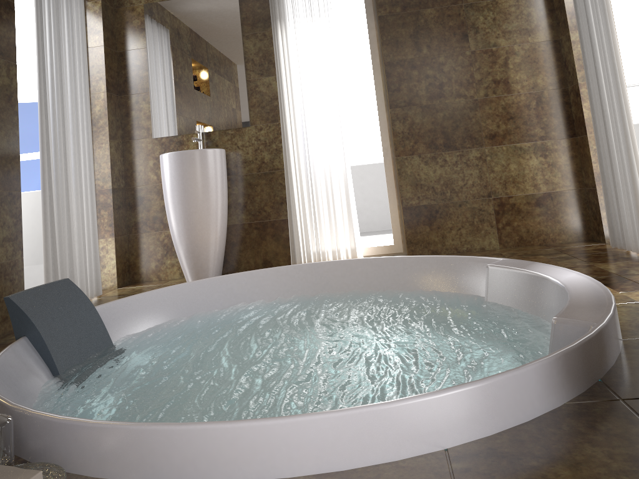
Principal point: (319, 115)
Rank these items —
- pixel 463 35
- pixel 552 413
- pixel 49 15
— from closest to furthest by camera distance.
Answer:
1. pixel 552 413
2. pixel 49 15
3. pixel 463 35

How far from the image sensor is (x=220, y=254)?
3742mm

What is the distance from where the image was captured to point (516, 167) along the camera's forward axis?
3815 mm

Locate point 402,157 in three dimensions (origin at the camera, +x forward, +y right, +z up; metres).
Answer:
(3.91, 0.60, -0.30)

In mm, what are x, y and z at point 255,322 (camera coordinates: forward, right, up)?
(2061, -244, -790)

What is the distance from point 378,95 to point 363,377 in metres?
2.87

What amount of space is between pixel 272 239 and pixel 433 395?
3.14m

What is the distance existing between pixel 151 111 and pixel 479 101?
2467mm

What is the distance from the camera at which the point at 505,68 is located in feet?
12.8

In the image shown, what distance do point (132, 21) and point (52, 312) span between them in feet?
9.63

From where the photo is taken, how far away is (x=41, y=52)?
10.5 feet

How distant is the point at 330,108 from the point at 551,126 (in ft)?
5.18

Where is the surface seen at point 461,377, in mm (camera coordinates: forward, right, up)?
(1307, 344, -634)

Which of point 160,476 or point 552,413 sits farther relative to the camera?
point 552,413

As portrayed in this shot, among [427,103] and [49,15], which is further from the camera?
[427,103]

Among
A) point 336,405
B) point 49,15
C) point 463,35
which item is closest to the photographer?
point 336,405

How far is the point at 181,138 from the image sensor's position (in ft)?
13.5

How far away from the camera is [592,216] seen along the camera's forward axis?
3.68m

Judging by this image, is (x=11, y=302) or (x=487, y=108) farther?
(x=487, y=108)

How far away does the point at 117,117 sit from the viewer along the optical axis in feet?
13.6

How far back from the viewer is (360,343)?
1.64 meters

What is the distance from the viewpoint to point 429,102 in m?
3.94

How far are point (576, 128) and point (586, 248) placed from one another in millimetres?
844
